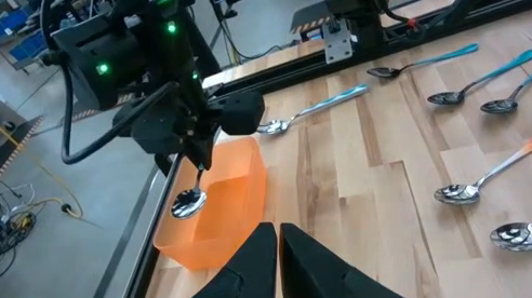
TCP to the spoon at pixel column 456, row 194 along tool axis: 25 cm
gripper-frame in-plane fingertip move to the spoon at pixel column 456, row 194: right: 21 cm; down: 9 cm
